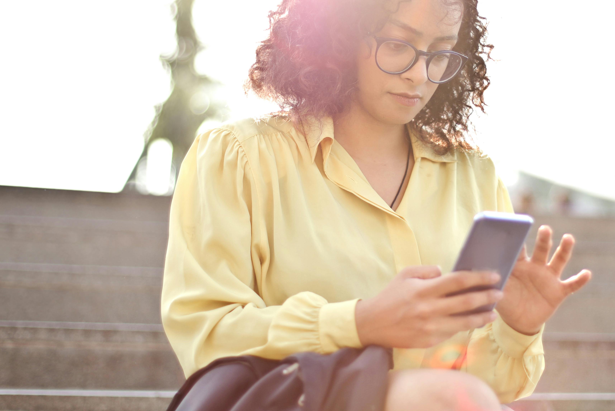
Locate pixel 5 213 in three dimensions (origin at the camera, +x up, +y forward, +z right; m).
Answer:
(-0.04, 6.42, -1.82)

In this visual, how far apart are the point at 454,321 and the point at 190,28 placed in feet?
112

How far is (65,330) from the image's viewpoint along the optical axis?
3755mm

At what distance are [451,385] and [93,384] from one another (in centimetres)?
252

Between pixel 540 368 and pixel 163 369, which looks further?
pixel 163 369

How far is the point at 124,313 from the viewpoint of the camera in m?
4.50

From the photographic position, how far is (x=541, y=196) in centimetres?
5922

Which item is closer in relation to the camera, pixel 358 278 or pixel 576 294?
pixel 358 278

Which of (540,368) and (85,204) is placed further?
(85,204)

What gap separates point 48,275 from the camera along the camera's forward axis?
444 centimetres

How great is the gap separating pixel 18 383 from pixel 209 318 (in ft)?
7.29

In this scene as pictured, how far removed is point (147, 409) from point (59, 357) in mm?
590

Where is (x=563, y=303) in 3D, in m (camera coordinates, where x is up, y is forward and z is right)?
(-0.45, 4.65, 1.16)

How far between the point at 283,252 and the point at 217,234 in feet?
0.44

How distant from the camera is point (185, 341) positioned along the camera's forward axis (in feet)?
5.78

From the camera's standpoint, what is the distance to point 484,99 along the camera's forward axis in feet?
7.60

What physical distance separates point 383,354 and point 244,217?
1.31 feet

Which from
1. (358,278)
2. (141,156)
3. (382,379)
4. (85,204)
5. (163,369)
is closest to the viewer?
(382,379)

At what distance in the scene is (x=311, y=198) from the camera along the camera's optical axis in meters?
1.91

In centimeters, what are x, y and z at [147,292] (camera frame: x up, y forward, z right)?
(-37, 453, -68)

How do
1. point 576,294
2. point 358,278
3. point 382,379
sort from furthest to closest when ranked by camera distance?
1. point 576,294
2. point 358,278
3. point 382,379

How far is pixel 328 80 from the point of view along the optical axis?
200 centimetres

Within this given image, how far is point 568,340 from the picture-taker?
394 cm
